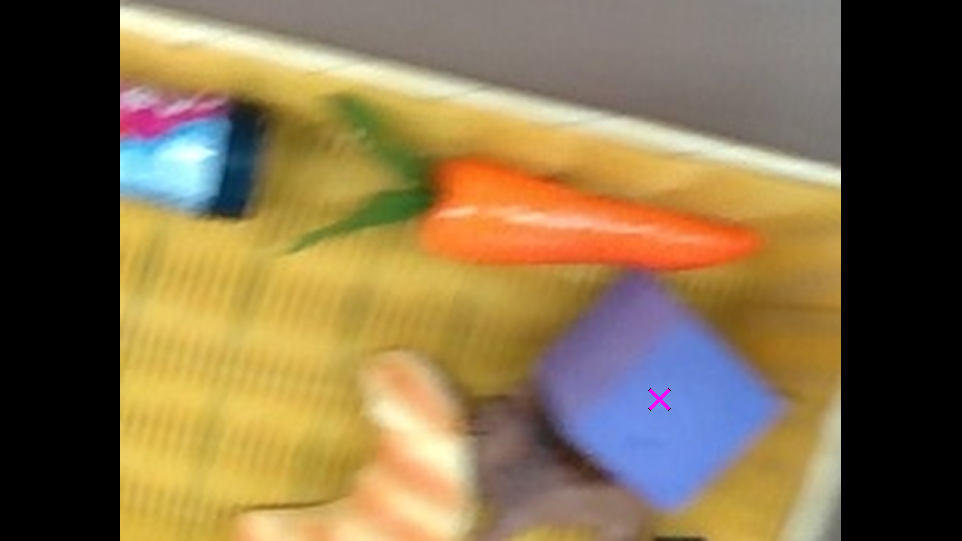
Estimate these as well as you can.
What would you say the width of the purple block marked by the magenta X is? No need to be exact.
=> About 8 cm, judging by the image.
